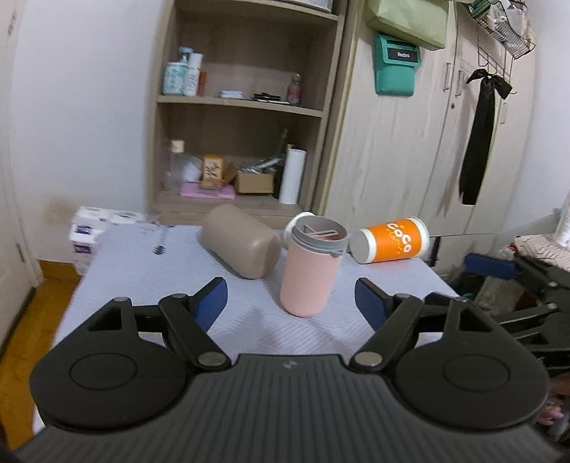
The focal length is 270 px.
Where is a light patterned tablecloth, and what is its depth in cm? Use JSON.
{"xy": [142, 270], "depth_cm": 33.5}
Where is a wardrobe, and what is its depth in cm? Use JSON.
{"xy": [409, 142], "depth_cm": 76.0}
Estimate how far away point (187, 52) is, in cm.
61.6
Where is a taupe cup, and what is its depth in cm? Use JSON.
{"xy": [239, 245], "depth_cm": 34.6}
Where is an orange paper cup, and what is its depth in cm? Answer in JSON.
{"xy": [390, 239], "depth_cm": 44.3}
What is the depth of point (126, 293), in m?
0.287
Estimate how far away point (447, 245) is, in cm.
106.0
